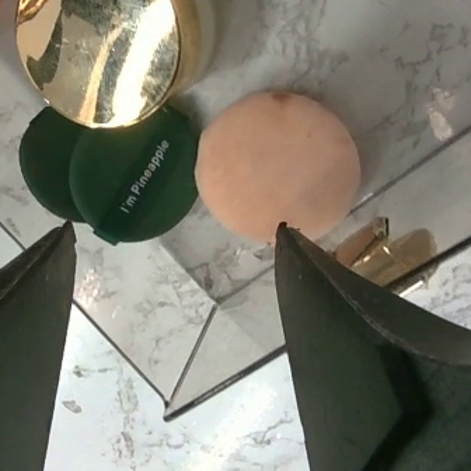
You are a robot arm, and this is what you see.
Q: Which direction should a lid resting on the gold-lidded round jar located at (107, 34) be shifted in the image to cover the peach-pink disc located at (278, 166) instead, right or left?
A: Right
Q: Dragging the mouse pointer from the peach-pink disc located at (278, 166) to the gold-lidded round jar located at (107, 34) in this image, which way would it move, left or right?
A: Left
